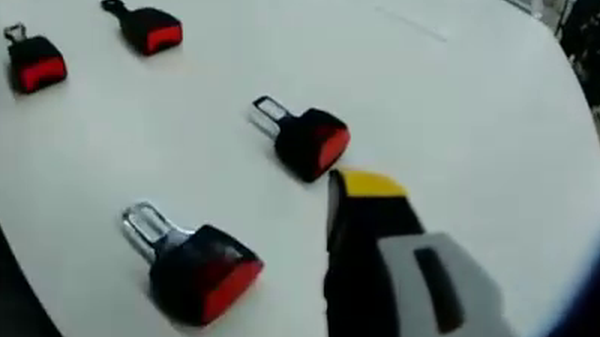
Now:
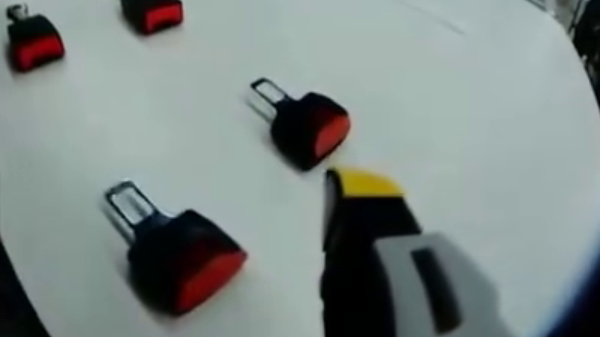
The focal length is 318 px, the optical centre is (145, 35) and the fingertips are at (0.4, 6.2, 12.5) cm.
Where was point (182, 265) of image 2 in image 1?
[203, 278]
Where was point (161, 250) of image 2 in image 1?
[181, 266]
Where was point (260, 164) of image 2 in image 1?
[265, 179]
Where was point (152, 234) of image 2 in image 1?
[171, 251]
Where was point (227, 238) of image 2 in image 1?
[244, 250]
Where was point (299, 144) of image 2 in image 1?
[302, 158]
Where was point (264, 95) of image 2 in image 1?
[267, 112]
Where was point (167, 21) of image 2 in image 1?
[167, 42]
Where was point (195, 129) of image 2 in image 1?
[202, 148]
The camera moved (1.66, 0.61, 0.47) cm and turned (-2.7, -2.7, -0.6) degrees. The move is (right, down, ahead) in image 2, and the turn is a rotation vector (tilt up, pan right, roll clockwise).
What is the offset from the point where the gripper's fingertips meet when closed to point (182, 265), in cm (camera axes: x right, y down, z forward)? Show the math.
Match in image 1: (203, 278)
Lens distortion: too large to triangulate
Depth ≈ 12.1 cm
Right of the camera ≈ 1.7 cm
Down from the camera ≈ 10.9 cm
From the fingertips = (right, down, depth) − fingertips = (1.7, 10.9, 12.1) − (0.4, 6.2, 12.5) = (1.3, 4.7, -0.4) cm
Would the fingertips close on that exact spot? no
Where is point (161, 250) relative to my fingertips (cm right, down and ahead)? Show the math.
Match in image 1: (181, 266)
Lens distortion: too large to triangulate
Depth ≈ 13.1 cm
Right of the camera ≈ 0.8 cm
Down from the camera ≈ 10.7 cm
From the fingertips = (right, down, depth) − fingertips = (0.8, 10.7, 13.1) − (0.4, 6.2, 12.5) = (0.4, 4.5, 0.6) cm
Would the fingertips close on that exact spot? no
